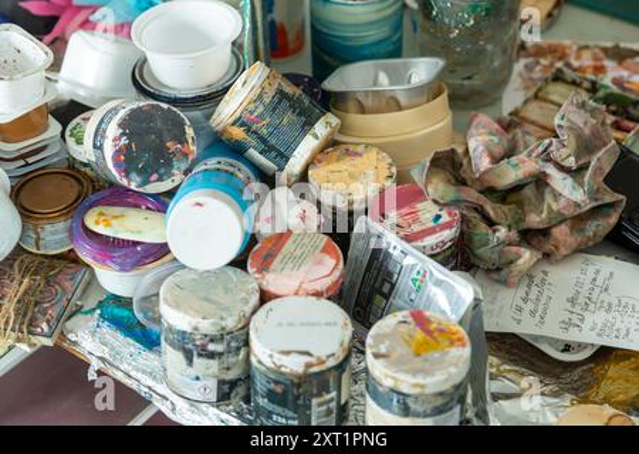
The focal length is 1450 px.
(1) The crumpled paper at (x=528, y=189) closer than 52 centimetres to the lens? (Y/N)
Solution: N
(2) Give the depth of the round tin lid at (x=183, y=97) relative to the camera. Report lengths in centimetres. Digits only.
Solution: 114.7
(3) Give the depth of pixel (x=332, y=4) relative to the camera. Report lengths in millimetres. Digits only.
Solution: 1249
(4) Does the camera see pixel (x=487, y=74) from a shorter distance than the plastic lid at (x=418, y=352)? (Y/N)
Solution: N
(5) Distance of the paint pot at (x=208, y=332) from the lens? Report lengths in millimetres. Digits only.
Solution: 1007
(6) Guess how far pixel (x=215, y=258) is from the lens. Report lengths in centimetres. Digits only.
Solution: 106.7
